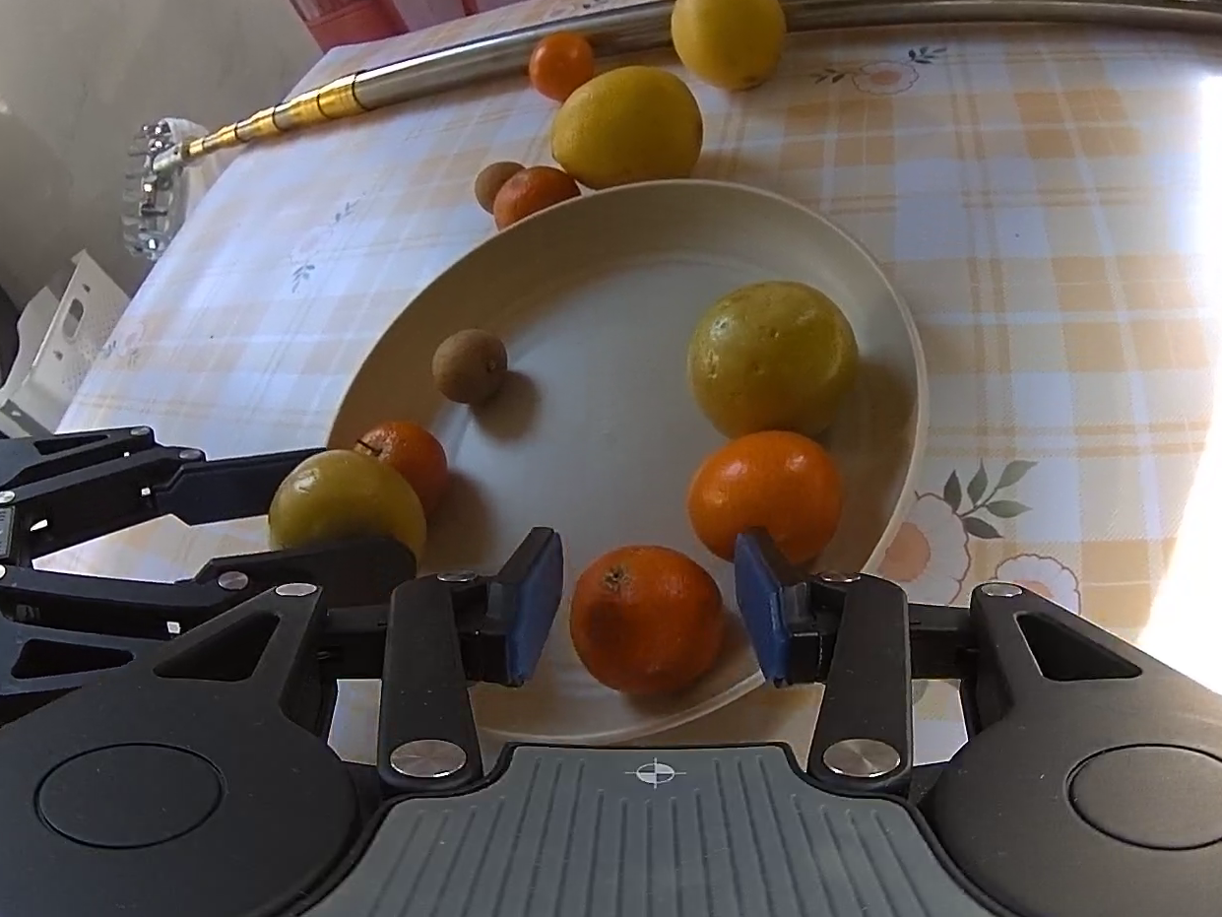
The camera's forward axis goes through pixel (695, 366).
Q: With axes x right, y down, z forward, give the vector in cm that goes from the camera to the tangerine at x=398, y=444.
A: (-8.0, 2.4, 22.7)
